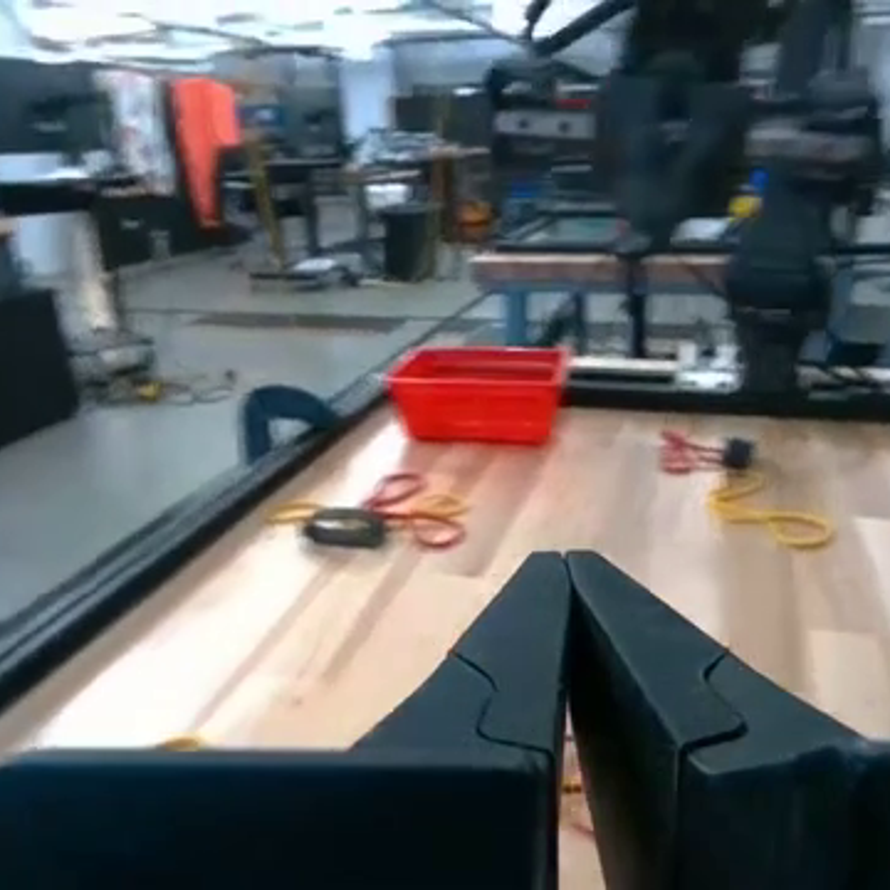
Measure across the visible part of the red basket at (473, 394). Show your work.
True size ≈ 14.1 cm
Edge pixels: (391, 396), (559, 396)
Apparent size = 559 - 391 = 168 px
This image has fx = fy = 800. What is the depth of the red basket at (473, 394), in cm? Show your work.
Depth = focal length · true size / apparent size = 800 · 14.1 / 168 = 67.1 cm
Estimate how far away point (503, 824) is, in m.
0.036
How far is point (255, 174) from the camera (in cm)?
509.6
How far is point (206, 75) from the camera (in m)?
4.780
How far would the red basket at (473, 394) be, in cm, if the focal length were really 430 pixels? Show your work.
Depth = focal length · true size / apparent size = 430 · 14.1 / 168 = 36.1 cm
